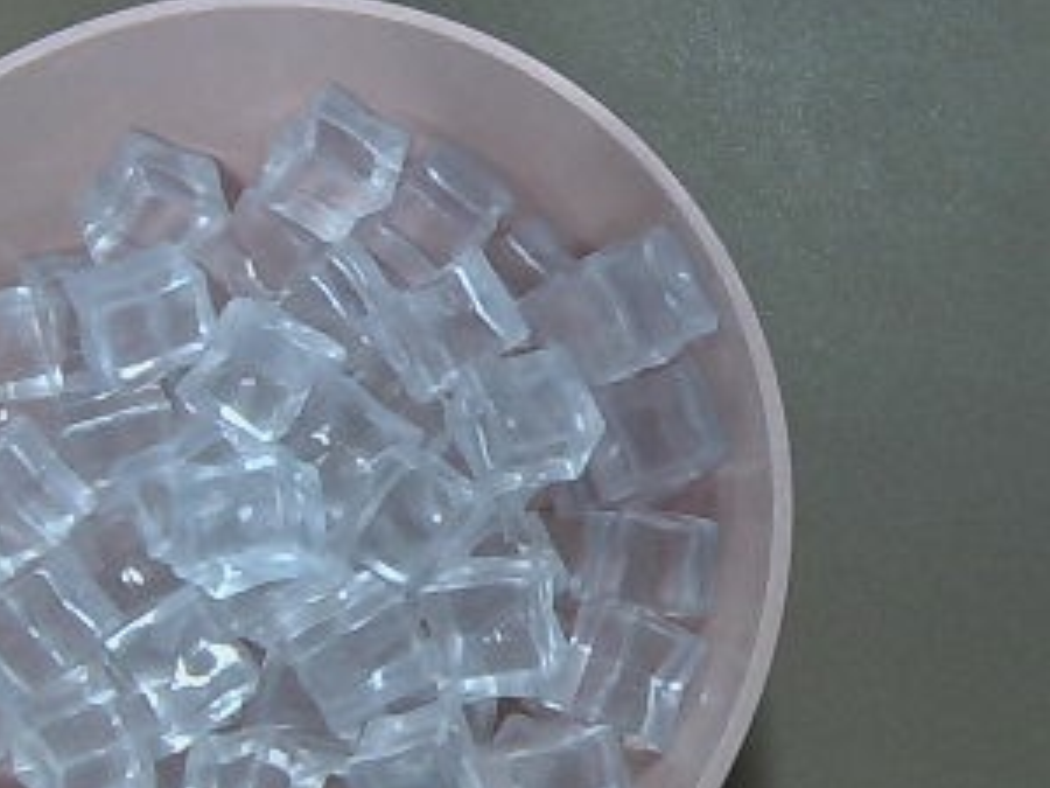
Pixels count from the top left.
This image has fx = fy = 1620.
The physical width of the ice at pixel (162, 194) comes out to 28 mm.
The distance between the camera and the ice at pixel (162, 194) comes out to 341 mm.
